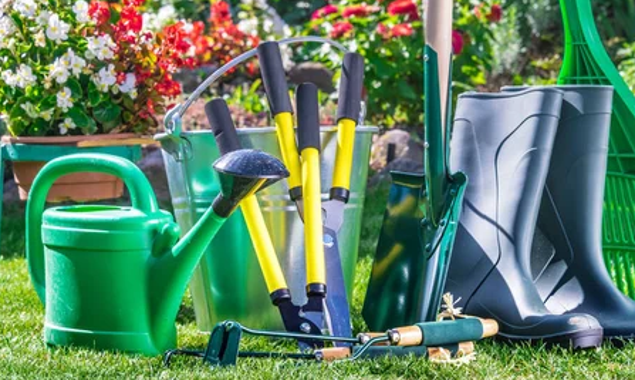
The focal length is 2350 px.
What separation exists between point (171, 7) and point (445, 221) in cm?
565

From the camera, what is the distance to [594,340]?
14.1ft

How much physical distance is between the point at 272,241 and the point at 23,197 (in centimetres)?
126

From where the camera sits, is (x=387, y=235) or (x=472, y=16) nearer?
(x=387, y=235)

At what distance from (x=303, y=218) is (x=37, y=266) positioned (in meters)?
0.59

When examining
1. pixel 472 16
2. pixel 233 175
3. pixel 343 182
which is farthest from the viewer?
pixel 472 16

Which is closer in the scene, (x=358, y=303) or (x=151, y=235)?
(x=151, y=235)

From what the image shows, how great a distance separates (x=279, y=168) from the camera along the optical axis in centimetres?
397

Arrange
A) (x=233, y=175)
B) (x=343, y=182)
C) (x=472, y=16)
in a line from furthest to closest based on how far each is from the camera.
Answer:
(x=472, y=16) > (x=343, y=182) > (x=233, y=175)

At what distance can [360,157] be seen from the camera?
4968mm

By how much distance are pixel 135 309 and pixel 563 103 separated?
1.07 m

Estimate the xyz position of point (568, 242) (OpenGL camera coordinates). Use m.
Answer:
(0.51, -0.11, -4.77)

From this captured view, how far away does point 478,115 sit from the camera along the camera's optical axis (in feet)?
15.9

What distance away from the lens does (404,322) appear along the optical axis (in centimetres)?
474

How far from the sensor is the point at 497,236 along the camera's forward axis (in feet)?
15.3

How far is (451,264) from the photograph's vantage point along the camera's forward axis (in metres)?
4.73

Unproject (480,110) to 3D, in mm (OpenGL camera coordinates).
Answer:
(338, 164, -4842)

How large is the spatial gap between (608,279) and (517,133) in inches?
13.8

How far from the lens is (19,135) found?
5.92m

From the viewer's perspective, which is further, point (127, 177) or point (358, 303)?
point (358, 303)

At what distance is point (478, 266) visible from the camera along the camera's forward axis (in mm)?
4649

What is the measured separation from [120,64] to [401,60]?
145 inches

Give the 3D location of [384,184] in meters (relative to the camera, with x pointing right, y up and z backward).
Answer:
(0.25, 0.02, -8.89)
